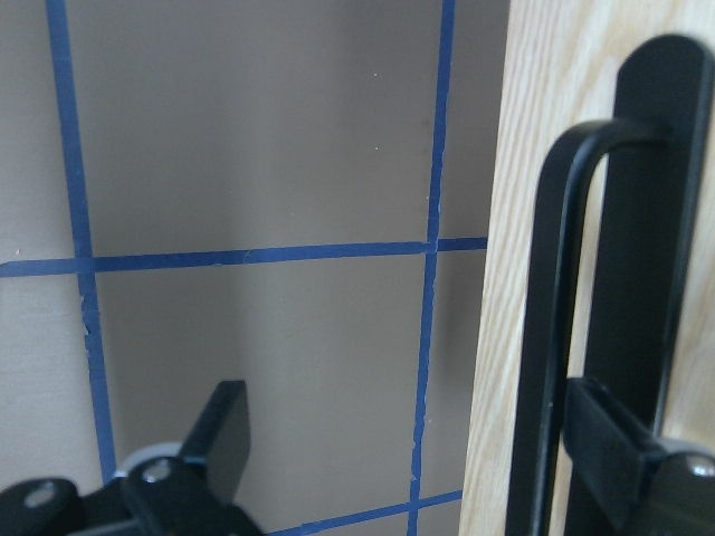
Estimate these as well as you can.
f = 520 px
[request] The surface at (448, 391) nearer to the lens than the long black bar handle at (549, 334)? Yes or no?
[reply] no
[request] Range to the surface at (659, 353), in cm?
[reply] It's 15.6 centimeters away.
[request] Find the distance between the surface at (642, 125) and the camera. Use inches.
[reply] It's 5.7 inches away.
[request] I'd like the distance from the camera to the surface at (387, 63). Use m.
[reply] Depth: 0.352 meters.
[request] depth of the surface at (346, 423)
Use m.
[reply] 0.419 meters or so.
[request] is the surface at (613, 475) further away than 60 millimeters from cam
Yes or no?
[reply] yes
